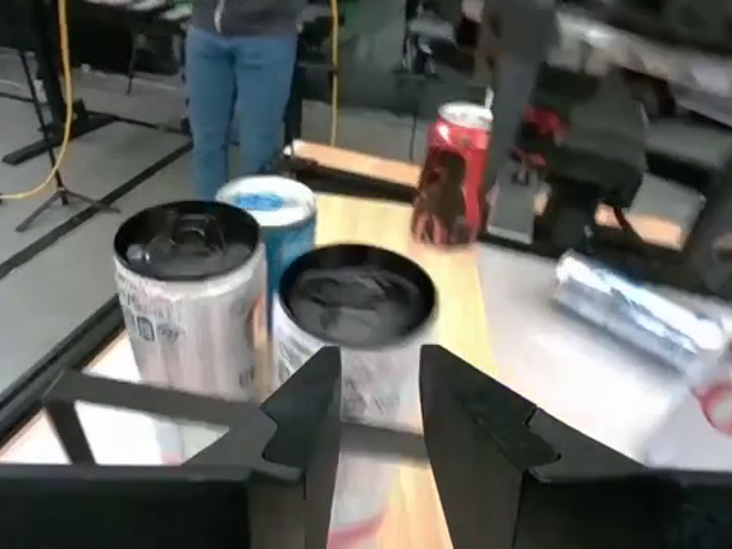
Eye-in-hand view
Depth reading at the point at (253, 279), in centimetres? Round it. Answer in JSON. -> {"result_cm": 18}
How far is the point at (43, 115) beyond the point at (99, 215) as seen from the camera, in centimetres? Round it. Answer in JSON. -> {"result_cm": 35}
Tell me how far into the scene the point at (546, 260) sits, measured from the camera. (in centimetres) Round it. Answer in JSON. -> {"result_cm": 57}
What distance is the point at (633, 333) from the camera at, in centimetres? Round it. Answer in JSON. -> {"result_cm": 45}
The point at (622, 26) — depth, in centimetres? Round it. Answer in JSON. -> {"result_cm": 21}
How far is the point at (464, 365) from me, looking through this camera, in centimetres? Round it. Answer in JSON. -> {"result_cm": 9}
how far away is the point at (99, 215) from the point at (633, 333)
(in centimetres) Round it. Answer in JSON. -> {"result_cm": 213}
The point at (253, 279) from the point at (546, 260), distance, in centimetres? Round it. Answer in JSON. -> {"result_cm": 46}
